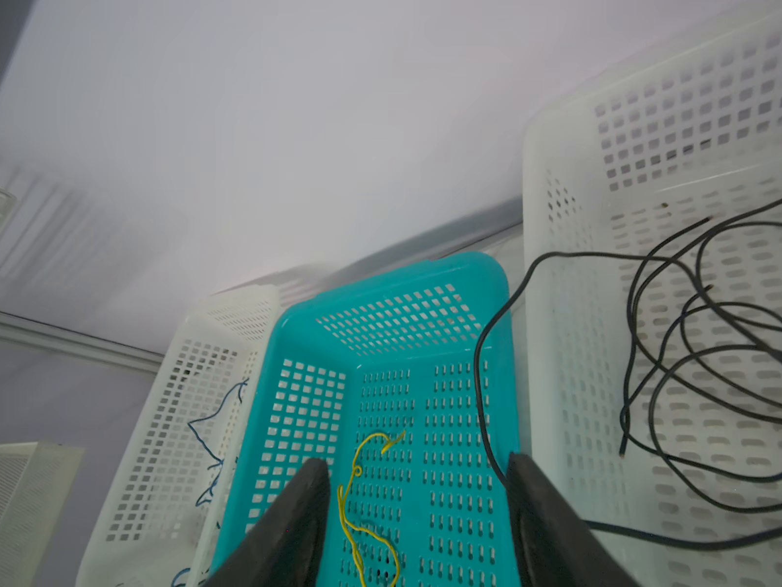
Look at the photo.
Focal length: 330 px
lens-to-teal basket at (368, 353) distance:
0.38 m
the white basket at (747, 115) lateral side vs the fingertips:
Right
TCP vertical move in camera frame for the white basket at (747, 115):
Up
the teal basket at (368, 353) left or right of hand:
Left
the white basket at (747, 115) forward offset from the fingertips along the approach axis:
0.19 m
